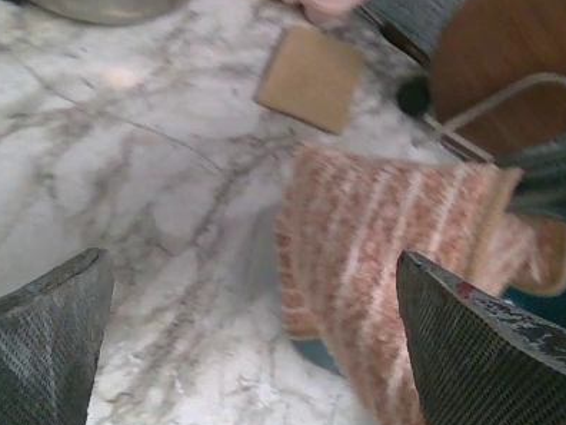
Distance, the spot at pixel column 513, row 66 to the spot at pixel column 370, row 289, in centimetres? Use a full sentence.
The Euclidean distance from the spot at pixel column 513, row 66 to the spot at pixel column 370, row 289 measures 42.3 cm.
depth of the spot at pixel column 472, row 53
Report lengths in centimetres. Use a full sentence.
The spot at pixel column 472, row 53 is at a depth of 54.4 cm.
How far would I have to move to get from the spot at pixel column 469, row 399 to the spot at pixel column 380, row 304 in a straight line, in centimetres? Use a full sentence.
Between the spot at pixel column 469, row 399 and the spot at pixel column 380, row 304, the distance is 8.3 cm.
Now determine: the spot at pixel column 370, row 289 or the spot at pixel column 196, row 57, which is farther from the camera? Use a full sentence.
Given the spot at pixel column 370, row 289 and the spot at pixel column 196, row 57, the farther one from the lens is the spot at pixel column 196, row 57.
Looking at this photo, what's the depth of the spot at pixel column 469, row 399, in centimetres? Use a full sentence.
In this image, the depth of the spot at pixel column 469, row 399 is roughly 10.1 cm.
What's nearer the camera in this picture, the spot at pixel column 380, row 304 or the spot at pixel column 513, row 66? Use a full sentence.
The nearer to the camera, of the spot at pixel column 380, row 304 and the spot at pixel column 513, row 66, is the spot at pixel column 380, row 304.
Checking: how far is the spot at pixel column 133, row 128 from my camera right now, in centimetres? Use a full sentence.
The distance between the lens and the spot at pixel column 133, row 128 is 52.7 cm.
Can you measure the spot at pixel column 472, row 53 to the spot at pixel column 133, row 128, in centimetres? Use a full sentence.
Taking depth into account, the spot at pixel column 472, row 53 and the spot at pixel column 133, row 128 are 33.5 cm apart.
